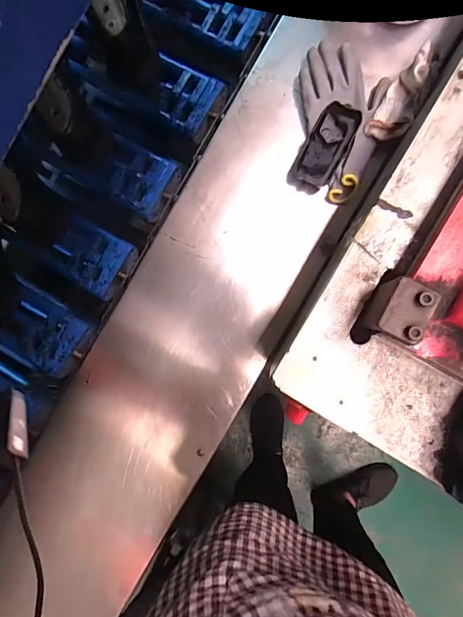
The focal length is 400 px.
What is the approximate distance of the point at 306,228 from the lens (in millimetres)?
552

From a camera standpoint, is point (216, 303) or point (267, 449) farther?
point (267, 449)

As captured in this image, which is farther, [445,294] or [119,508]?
[119,508]

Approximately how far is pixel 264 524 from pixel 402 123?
0.584m

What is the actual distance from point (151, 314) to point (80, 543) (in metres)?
0.347

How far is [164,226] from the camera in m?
0.574

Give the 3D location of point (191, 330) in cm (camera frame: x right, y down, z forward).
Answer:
(-5.7, 3.2, 56.2)

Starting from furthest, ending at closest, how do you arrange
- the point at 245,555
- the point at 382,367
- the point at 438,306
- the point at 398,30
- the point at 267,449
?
1. the point at 267,449
2. the point at 398,30
3. the point at 245,555
4. the point at 382,367
5. the point at 438,306

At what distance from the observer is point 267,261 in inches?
21.98

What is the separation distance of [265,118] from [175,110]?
14.5 centimetres

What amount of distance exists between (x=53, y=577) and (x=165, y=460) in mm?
236

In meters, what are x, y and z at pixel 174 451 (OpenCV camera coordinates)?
(-0.081, 0.204, 0.563)

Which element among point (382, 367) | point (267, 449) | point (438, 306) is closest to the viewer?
point (438, 306)

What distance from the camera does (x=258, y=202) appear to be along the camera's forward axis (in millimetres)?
562

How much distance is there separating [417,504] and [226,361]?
1122mm

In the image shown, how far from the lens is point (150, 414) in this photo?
1.877 feet

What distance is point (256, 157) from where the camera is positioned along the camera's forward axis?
562mm

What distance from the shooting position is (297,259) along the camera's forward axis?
552 millimetres

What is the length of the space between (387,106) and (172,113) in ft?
1.015

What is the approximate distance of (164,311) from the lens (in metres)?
0.566

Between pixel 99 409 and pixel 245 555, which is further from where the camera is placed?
pixel 99 409

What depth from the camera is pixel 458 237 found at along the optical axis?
1.107 ft

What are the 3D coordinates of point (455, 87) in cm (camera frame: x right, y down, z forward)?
(22.2, -21.9, 39.1)
